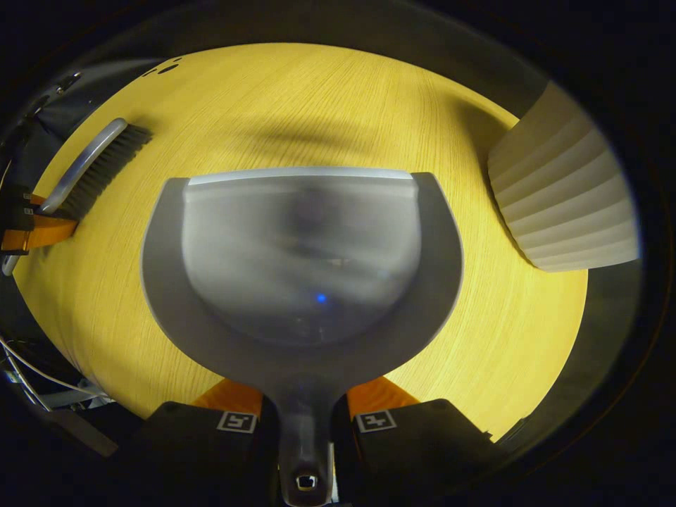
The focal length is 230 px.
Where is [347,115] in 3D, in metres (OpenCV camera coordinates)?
(0.018, -0.170, 0.203)

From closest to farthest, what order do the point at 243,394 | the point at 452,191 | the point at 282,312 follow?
the point at 243,394 < the point at 282,312 < the point at 452,191

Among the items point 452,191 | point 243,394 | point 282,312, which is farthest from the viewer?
point 452,191

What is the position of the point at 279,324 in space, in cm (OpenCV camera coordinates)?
(-3.7, 5.2, 13.6)

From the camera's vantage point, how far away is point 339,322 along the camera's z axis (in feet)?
0.46

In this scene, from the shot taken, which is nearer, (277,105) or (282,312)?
(282,312)

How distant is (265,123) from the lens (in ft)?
0.62

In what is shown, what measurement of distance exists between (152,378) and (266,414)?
0.15m

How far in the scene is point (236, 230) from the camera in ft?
0.47

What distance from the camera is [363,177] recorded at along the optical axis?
15.8 centimetres

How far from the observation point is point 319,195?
15.5 cm

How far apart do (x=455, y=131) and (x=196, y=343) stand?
0.36 m

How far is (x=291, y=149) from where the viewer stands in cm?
18.3

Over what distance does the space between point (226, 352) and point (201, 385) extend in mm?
78

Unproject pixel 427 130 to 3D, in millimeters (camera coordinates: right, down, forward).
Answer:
(114, -163, 215)

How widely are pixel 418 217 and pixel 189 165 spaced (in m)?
0.21

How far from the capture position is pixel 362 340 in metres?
0.13

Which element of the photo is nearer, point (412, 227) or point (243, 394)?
point (243, 394)

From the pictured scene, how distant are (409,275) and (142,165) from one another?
291mm

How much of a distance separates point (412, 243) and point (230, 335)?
0.472 feet

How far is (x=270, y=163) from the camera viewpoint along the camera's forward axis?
0.18 meters

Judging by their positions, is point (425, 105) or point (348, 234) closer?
point (348, 234)

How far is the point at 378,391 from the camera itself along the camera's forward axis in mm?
87
